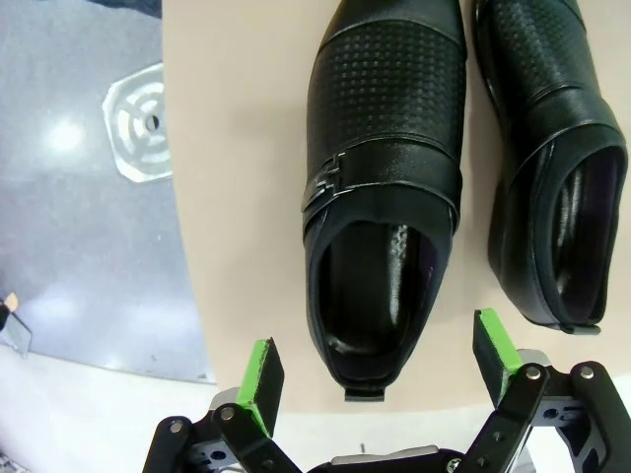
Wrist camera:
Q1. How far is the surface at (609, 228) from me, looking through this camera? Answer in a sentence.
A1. Its depth is about 0.165 m.

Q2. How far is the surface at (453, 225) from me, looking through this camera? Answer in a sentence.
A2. Its depth is about 0.162 m.

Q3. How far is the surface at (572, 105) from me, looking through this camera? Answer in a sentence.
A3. Its depth is about 0.133 m.

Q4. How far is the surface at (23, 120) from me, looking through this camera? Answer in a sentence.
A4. Its depth is about 1.123 m.

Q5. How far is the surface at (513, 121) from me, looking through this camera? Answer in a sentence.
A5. Its depth is about 0.171 m.

